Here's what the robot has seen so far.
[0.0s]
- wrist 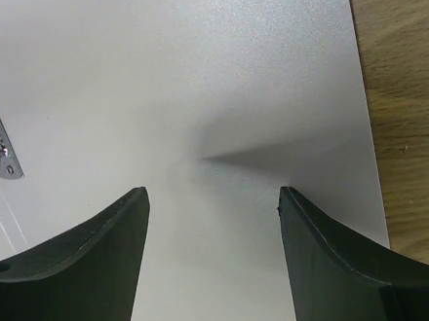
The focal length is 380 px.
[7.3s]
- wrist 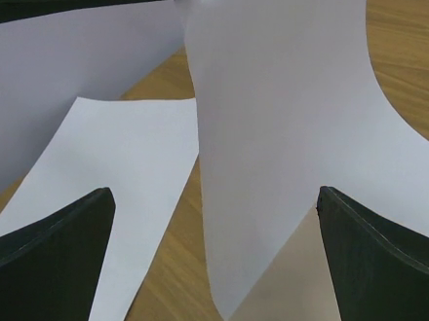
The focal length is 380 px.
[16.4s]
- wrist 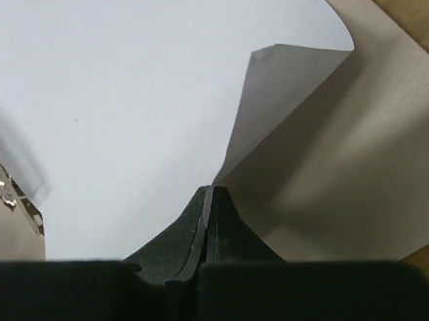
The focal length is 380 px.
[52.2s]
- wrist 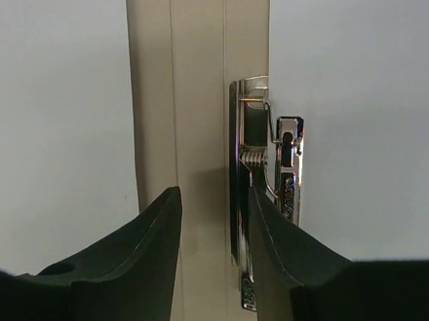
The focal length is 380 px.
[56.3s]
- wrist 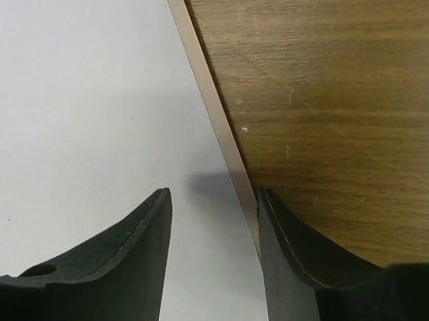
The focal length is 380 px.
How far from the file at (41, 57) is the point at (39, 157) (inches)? 2.0 in
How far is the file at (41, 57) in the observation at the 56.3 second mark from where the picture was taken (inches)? 6.8 in
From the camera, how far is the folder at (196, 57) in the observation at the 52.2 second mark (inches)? 6.0 in
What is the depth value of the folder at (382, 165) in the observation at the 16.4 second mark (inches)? 4.5 in
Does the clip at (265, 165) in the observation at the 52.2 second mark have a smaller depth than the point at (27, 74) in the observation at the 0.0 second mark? yep
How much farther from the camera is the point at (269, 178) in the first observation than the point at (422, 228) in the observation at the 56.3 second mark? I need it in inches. 0.8 in
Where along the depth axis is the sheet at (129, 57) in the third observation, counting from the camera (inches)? 6.8 in
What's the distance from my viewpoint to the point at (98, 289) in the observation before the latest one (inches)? 2.3 in
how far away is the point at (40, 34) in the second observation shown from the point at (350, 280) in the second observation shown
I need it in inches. 17.8 in
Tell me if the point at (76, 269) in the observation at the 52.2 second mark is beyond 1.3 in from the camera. yep
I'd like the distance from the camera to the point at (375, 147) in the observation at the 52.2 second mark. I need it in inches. 6.1 in
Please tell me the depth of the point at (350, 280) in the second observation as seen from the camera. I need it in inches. 4.4 in
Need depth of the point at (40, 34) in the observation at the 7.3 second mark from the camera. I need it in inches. 17.6 in
